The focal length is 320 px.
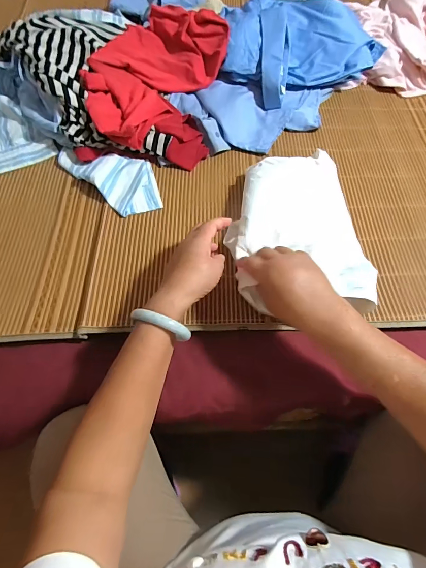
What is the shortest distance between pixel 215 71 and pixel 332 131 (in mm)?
264

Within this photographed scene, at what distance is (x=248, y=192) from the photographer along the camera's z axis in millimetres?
516

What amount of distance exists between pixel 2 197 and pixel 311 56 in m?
0.668

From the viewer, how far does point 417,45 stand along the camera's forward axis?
701mm

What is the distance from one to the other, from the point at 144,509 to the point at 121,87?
0.679m

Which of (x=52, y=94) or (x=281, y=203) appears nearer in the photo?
(x=281, y=203)

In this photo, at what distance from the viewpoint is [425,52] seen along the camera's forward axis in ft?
2.266

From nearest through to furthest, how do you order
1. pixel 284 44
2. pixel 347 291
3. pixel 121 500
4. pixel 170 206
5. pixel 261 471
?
pixel 121 500
pixel 347 291
pixel 170 206
pixel 284 44
pixel 261 471

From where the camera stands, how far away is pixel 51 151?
60.5 centimetres

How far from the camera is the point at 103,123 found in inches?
21.83

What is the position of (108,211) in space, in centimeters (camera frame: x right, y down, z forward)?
(-17.3, -12.1, 54.3)

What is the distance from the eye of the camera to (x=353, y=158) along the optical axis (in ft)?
1.991

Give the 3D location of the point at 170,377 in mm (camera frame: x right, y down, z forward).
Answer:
(-57, 126, 438)

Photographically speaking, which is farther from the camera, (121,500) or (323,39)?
(323,39)

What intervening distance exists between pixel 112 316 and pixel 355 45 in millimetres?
732

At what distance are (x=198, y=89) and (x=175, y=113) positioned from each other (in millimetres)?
78

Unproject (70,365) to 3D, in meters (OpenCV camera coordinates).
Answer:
(-0.189, 0.108, 0.437)

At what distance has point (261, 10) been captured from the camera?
0.623 m

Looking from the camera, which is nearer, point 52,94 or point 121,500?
point 121,500

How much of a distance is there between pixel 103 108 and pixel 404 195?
56.3cm

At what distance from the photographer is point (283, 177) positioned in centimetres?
51.5

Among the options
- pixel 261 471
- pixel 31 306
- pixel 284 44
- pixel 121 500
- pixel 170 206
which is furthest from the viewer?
pixel 261 471

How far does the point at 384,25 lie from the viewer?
722 millimetres
